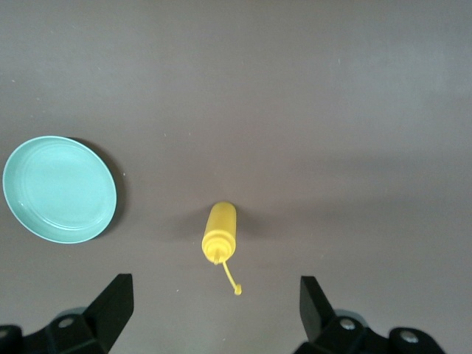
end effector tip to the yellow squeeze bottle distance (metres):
0.221
